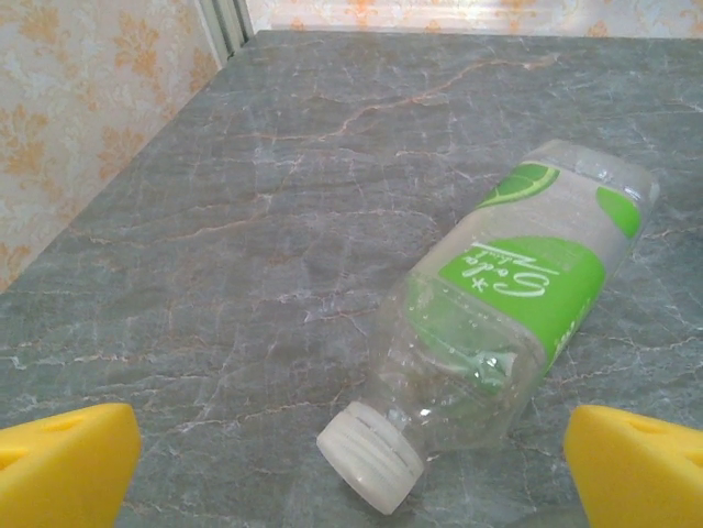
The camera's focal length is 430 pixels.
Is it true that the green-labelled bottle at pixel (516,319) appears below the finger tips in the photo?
no
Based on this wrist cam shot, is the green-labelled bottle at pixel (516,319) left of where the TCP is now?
no
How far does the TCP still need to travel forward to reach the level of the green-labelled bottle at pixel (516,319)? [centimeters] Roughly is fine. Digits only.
4
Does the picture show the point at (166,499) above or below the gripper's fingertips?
below
